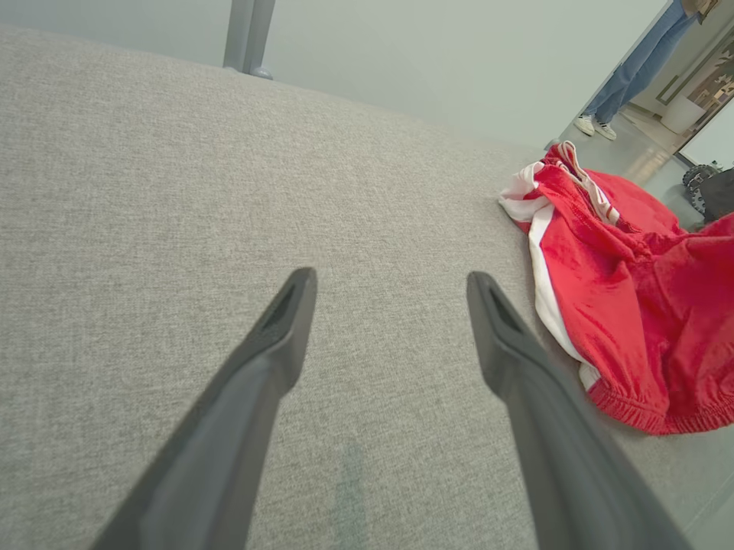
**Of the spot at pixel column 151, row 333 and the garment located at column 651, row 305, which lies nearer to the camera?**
The spot at pixel column 151, row 333

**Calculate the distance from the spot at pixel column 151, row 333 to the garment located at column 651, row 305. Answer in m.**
About 0.338 meters

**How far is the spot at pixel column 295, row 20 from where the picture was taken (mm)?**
About 585 millimeters

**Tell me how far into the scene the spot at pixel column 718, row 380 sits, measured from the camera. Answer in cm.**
About 22.8 centimeters

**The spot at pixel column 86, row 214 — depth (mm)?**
About 175 millimeters

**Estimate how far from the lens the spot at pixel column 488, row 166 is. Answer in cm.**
About 41.0 centimeters

